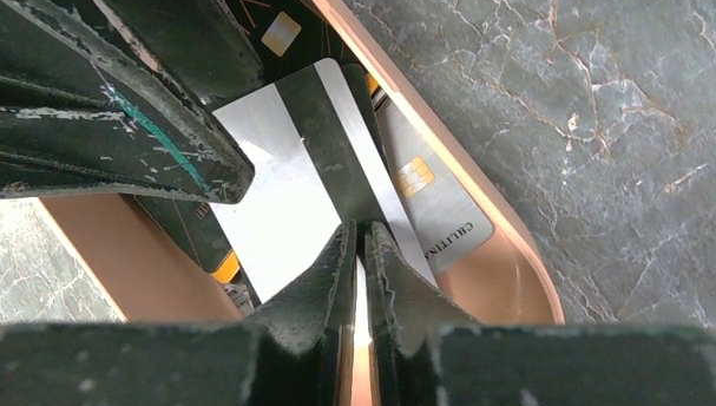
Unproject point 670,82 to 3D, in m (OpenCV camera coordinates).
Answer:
(0.086, -0.033, 0.137)

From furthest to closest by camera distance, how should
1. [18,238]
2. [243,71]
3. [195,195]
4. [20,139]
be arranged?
[18,238]
[243,71]
[195,195]
[20,139]

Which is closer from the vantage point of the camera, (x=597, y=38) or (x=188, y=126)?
(x=188, y=126)

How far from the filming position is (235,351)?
0.109 feet

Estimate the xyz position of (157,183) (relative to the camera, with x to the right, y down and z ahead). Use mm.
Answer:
(-45, -4, 114)

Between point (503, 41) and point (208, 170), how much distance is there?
0.302 ft

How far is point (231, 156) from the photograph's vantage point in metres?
0.113

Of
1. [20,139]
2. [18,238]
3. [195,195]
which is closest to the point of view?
[20,139]

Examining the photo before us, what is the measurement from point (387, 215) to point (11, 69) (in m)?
0.098

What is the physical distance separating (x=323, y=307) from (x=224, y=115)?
8.4 cm

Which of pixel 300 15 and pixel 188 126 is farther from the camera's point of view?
pixel 300 15

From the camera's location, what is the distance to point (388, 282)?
9.7 centimetres

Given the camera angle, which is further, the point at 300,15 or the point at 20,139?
the point at 300,15

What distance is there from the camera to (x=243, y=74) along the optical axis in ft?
0.471

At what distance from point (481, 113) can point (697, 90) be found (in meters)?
0.058

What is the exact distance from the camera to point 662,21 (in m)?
0.135

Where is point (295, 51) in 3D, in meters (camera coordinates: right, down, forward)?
(-0.018, -0.044, 0.146)

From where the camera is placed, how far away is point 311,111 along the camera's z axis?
147 mm

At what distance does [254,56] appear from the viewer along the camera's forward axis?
0.141m

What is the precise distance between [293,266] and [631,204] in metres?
0.101

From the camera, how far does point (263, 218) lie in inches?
6.16

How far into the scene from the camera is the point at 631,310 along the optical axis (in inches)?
5.86
